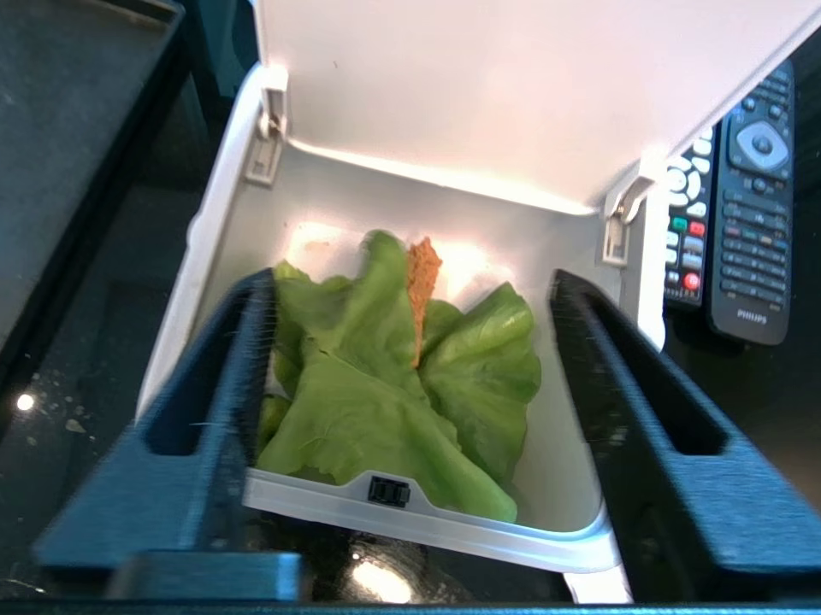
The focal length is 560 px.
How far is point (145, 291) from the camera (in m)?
0.291
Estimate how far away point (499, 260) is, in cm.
29.0
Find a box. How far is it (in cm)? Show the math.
Pixel: (467, 122)
Endpoints: (218, 156), (661, 288)
Span in the image = sqrt((661 - 218)**2 + (288 - 156)**2) = 462 px
Real span ~ 15.3 cm
Distance = focal length * real span / span in the image = 560 * 15.3 / 462 = 18.5 cm
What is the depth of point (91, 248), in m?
0.294
